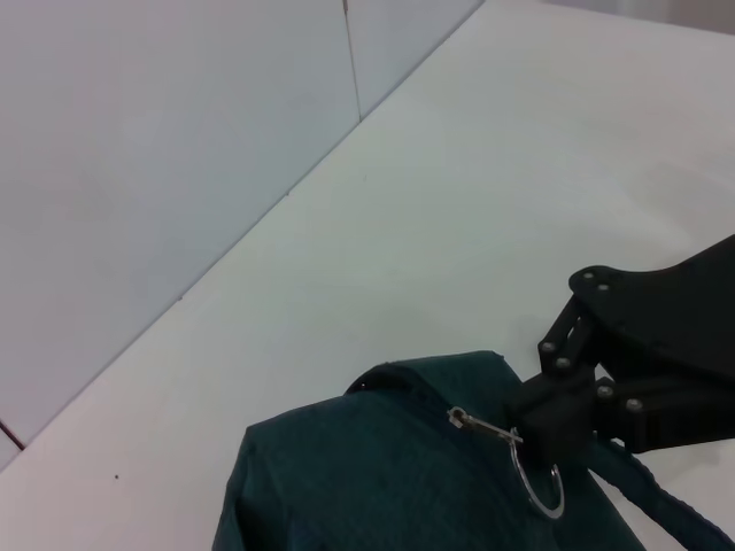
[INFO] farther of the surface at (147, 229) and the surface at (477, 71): surface at (477, 71)
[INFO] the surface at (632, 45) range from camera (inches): 24.8
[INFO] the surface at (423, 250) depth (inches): 19.1
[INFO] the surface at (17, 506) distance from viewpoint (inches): 15.3
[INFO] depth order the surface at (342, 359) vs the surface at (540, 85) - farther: surface at (540, 85)
